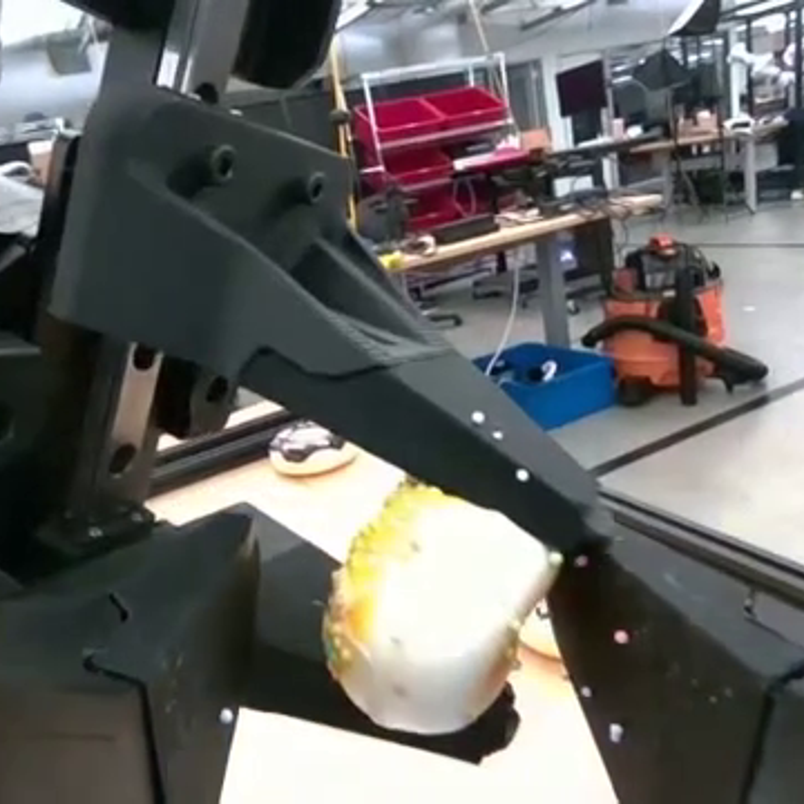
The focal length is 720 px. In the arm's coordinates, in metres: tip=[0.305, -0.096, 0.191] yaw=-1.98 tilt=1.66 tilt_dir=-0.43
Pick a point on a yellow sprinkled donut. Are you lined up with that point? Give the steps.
Yellow sprinkled donut: pixel (429, 608)
Going straight down, the gripper lands at: (402, 530)
Gap right in the image: about 0.002 m
Gap up in the image: about -0.022 m
Image right, in the arm's axes = (cos(yaw), sin(yaw)) = (cos(-1.98), sin(-1.98)) = (-0.398, -0.917)
Image up, in the arm's axes = (-sin(yaw), cos(yaw)) = (0.917, -0.398)
Move = gap right * image right + gap up * image up = 0.002 * (-0.398, -0.917) + (-0.022) * (0.917, -0.398) = (-0.021, 0.007) m
New position = tip + move = (0.305, -0.096) + (-0.021, 0.007) = (0.284, -0.089) m
Length of the move = sqrt((-0.021)^2 + 0.007^2) = 0.022 m
Lined up (within 0.02 m)? 0.022 >= 0.02, so no
